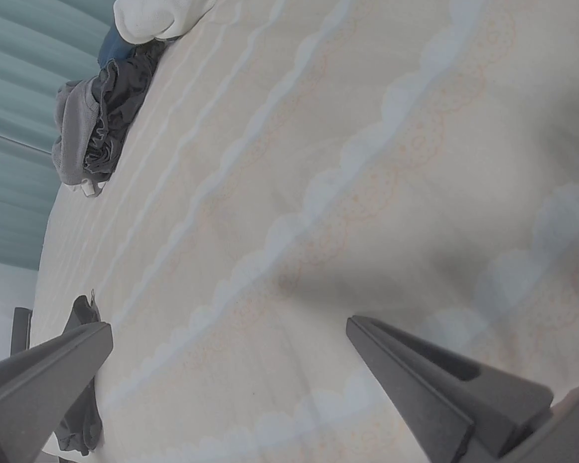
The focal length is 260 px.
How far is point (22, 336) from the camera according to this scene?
5.150 ft

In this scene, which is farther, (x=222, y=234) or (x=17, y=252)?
(x=17, y=252)

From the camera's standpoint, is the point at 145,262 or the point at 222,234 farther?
the point at 145,262

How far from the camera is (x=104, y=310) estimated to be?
276mm

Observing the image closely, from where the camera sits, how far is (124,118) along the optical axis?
0.35 metres

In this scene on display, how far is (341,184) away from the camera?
0.398 feet

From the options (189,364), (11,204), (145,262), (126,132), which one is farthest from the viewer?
(11,204)

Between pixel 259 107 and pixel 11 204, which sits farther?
pixel 11 204

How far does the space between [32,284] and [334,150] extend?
10.588 feet

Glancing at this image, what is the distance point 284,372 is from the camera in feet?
0.40

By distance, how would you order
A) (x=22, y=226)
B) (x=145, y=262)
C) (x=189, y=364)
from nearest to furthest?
(x=189, y=364) → (x=145, y=262) → (x=22, y=226)

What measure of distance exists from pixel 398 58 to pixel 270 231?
0.362ft

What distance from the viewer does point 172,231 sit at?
206mm

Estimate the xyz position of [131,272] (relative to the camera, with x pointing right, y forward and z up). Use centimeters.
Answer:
(-16.5, 24.4, -4.9)

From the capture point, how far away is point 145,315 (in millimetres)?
207

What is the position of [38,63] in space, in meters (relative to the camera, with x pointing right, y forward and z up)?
(-1.387, 0.820, 0.949)

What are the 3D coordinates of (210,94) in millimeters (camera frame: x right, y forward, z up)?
(-70, 213, 128)

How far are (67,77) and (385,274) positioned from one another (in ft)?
6.01

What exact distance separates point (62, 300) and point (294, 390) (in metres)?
0.65

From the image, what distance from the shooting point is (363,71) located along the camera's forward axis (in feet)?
0.40

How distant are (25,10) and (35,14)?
6.3 centimetres

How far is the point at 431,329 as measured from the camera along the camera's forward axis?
0.09 meters

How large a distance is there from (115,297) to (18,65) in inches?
67.63
